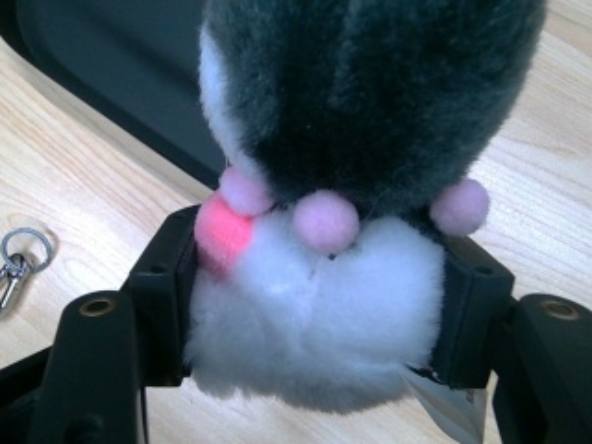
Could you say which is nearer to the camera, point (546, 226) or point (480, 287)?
point (480, 287)

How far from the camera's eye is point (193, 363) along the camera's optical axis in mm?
83

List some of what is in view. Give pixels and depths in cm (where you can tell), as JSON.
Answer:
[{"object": "keyring", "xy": [12, 272]}, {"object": "small plush toy", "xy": [341, 185], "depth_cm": 7.6}]

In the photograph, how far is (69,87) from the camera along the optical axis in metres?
0.259

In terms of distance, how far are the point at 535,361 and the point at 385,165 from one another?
1.55 inches

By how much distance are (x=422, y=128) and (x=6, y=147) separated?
0.292 meters

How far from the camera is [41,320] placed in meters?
0.244

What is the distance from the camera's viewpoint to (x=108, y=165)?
0.831 ft

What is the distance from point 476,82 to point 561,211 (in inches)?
8.29

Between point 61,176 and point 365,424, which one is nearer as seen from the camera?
point 365,424

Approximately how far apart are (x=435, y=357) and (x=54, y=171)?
10.28 inches

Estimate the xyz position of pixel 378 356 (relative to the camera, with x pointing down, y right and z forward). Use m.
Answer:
(0.028, 0.017, 0.085)

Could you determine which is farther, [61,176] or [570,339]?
[61,176]

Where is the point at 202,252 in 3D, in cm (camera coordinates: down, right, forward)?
(0.7, -2.2, 9.1)

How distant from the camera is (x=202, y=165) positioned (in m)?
0.249

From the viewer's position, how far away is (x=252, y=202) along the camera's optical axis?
0.277 feet

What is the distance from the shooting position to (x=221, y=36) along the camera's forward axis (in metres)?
0.065

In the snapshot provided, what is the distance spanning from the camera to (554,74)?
0.245 meters
